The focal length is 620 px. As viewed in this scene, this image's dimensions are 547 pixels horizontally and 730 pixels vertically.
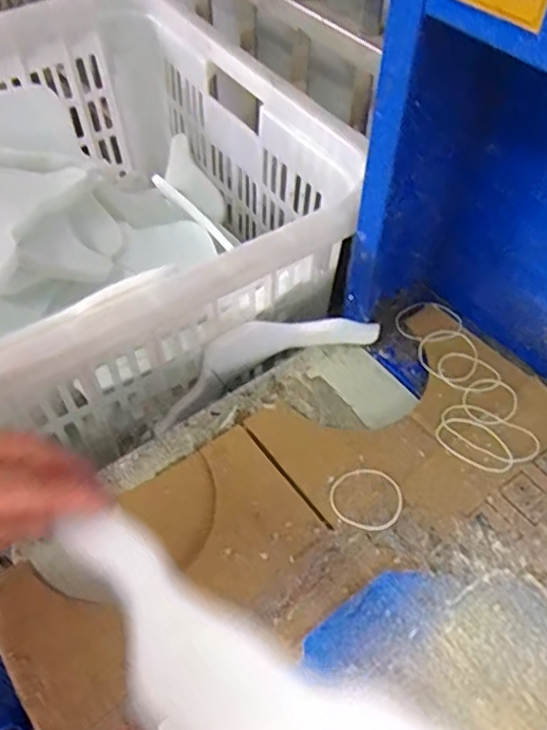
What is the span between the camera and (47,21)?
0.816m

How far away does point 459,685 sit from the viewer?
1.357 ft

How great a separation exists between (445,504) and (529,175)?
26.5cm

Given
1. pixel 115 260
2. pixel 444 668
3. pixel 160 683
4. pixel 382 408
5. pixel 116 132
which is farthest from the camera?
pixel 116 132

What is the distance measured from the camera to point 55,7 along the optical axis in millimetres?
795

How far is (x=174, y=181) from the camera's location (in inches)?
35.70

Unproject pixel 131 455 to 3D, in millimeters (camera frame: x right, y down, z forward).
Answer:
(-125, 79, 540)

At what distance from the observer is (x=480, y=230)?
0.550 meters

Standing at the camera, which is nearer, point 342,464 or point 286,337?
point 342,464

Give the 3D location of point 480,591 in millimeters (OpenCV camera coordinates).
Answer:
(151, 165, 456)

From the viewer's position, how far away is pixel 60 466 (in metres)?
0.297

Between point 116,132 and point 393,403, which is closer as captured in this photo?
point 393,403

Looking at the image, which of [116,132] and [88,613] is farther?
[116,132]

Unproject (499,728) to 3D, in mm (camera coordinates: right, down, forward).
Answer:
(143, 230, 396)

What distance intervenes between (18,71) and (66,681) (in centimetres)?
75.3

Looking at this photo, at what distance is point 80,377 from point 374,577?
0.295m

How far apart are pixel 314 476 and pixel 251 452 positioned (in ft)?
0.189

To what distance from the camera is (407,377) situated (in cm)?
59.0

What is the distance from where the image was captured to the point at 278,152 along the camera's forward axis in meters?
0.704

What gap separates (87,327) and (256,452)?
0.574ft

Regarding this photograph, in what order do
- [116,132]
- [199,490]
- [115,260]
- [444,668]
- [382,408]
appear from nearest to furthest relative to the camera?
[444,668]
[199,490]
[382,408]
[115,260]
[116,132]

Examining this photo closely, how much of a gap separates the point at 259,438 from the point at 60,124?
2.071 feet

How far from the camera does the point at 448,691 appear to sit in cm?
41.1
